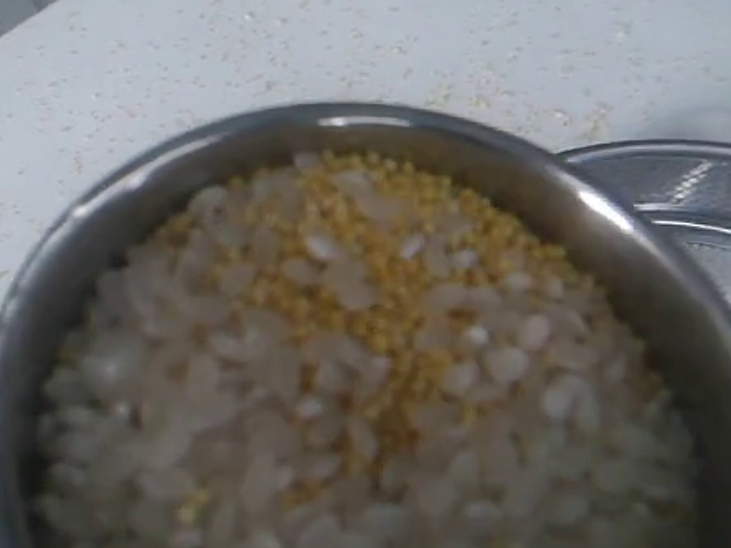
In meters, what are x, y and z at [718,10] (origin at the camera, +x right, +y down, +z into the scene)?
(0.160, -0.120, 0.374)

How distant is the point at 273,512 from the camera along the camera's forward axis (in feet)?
0.257

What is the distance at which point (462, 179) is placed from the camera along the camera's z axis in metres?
0.104

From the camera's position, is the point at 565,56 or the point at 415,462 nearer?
the point at 415,462

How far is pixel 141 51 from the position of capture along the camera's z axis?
41.6 centimetres

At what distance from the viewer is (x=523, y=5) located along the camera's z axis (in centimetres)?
39.3

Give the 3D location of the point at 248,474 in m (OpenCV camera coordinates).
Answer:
(-0.011, 0.019, 0.080)

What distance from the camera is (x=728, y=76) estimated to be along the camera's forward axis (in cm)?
35.4

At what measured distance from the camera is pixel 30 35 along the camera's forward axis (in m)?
0.429

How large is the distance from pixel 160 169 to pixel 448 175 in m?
0.036

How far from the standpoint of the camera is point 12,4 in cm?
88.8

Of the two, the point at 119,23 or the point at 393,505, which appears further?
the point at 119,23

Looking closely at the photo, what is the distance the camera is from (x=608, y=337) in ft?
0.304

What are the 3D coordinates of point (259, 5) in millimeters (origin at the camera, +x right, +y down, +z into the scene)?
(-56, -144, 423)

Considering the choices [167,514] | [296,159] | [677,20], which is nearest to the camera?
[167,514]

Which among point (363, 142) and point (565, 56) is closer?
point (363, 142)

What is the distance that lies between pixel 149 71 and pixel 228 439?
360 millimetres

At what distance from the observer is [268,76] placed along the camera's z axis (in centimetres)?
39.6

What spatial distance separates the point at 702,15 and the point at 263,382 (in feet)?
1.165

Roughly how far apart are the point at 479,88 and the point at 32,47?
242 millimetres

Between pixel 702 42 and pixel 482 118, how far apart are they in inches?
4.02

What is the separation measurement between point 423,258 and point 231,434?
30 millimetres

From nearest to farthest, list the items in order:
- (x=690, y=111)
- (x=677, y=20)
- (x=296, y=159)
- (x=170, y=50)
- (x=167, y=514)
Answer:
1. (x=167, y=514)
2. (x=296, y=159)
3. (x=690, y=111)
4. (x=677, y=20)
5. (x=170, y=50)
